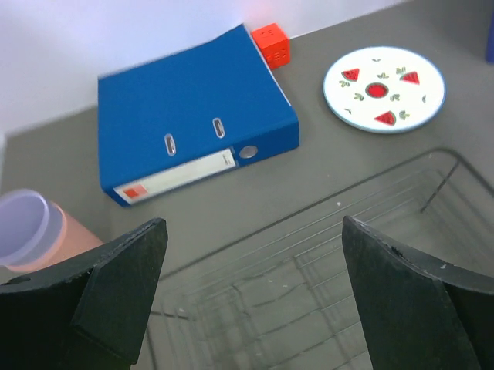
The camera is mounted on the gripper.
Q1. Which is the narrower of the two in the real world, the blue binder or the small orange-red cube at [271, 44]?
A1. small orange-red cube

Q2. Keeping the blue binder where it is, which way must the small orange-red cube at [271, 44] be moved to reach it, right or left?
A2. left

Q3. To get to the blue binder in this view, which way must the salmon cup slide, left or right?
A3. right

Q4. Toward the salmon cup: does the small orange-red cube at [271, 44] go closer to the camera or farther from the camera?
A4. closer

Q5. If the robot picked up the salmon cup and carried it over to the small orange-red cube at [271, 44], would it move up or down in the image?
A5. up

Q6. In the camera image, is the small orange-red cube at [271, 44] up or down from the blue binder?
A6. up

